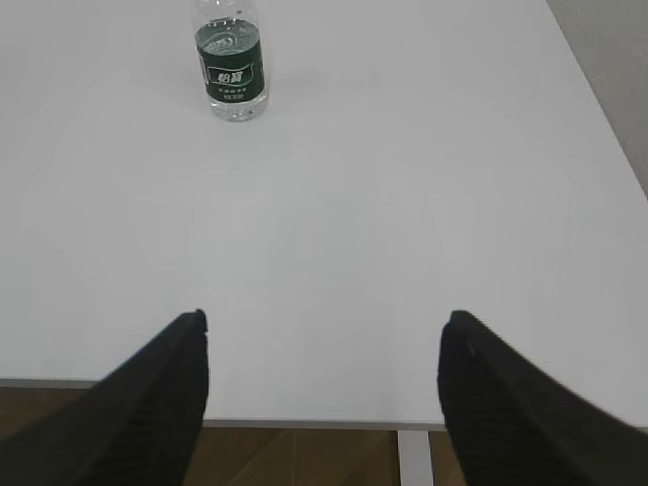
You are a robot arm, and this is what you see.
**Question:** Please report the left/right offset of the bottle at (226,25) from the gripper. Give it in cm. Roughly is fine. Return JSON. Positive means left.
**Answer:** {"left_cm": 8}

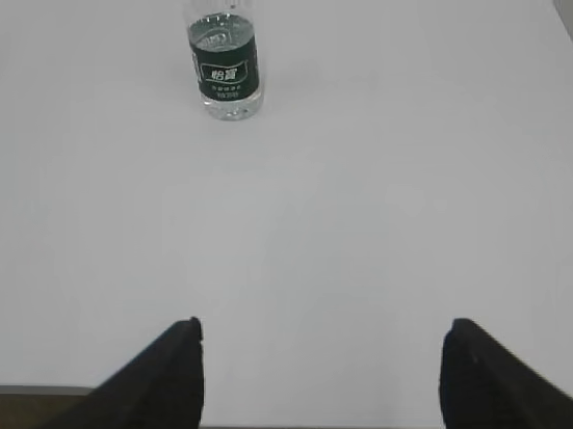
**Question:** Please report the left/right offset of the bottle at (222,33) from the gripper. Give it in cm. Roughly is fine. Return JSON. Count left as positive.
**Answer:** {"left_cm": 8}

